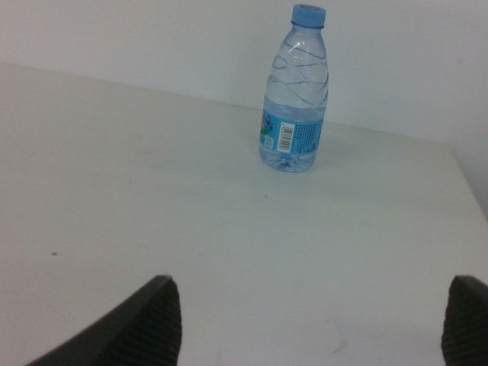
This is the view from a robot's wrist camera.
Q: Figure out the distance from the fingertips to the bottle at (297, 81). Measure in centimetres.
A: 35.2 cm
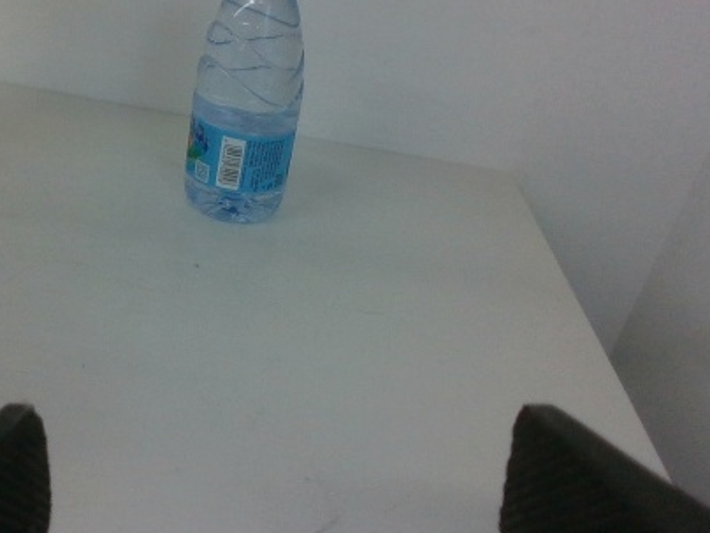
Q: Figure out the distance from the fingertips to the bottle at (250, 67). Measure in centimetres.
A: 35.2 cm
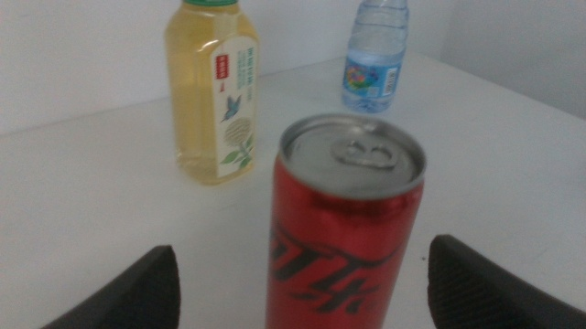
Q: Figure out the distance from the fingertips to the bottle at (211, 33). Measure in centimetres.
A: 23.1 cm
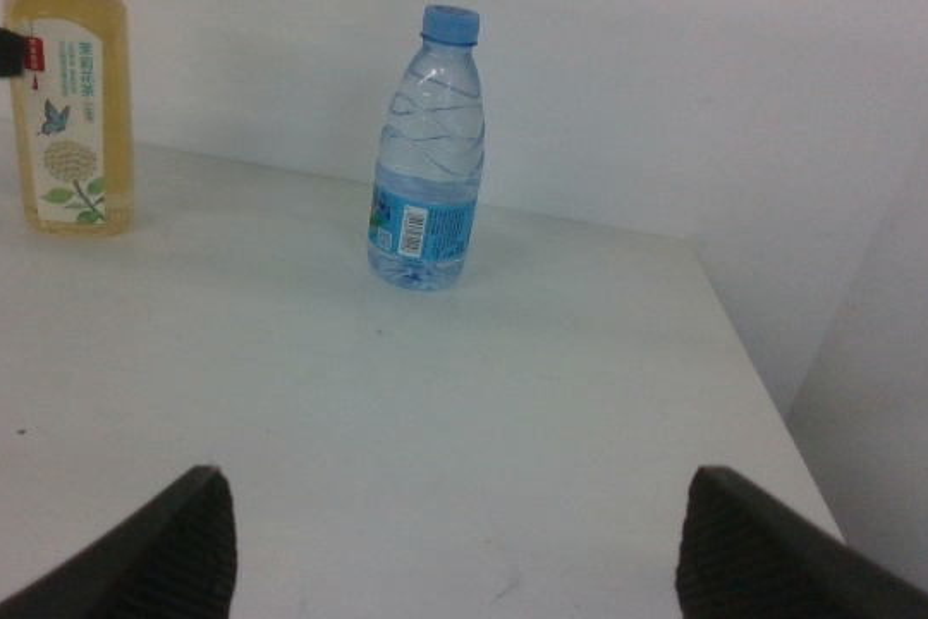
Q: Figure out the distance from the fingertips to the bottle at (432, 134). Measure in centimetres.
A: 35.2 cm
